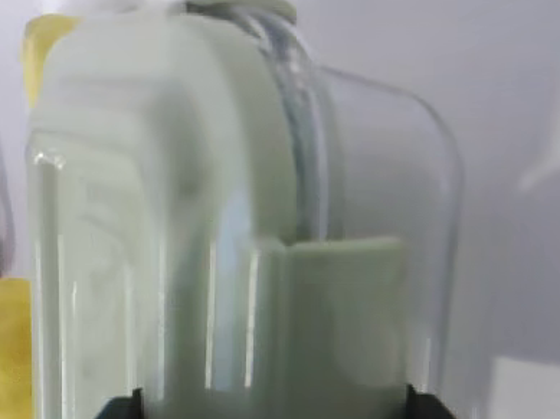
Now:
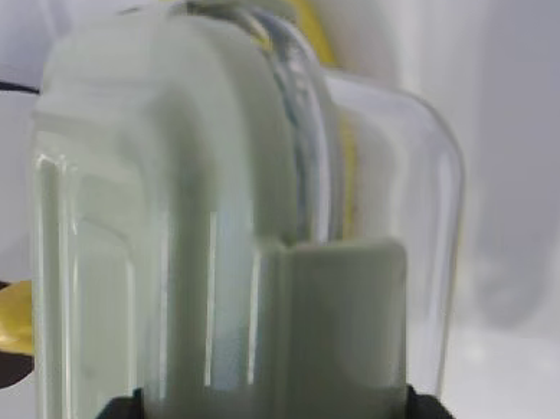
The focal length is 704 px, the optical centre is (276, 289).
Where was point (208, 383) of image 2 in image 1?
moved
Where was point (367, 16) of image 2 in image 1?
hidden
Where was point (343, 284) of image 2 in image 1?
moved
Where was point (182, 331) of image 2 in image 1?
moved
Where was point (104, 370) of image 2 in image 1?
moved
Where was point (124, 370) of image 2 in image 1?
moved
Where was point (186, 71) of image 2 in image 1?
moved
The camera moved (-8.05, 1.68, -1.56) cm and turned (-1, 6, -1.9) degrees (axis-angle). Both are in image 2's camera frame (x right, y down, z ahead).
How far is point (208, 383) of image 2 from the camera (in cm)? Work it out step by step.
In image 1: it moved, so can't triangulate
Depth ≈ 9.8 cm
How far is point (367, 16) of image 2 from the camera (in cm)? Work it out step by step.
In image 1: hidden, so can't triangulate
Depth ≈ 22.0 cm
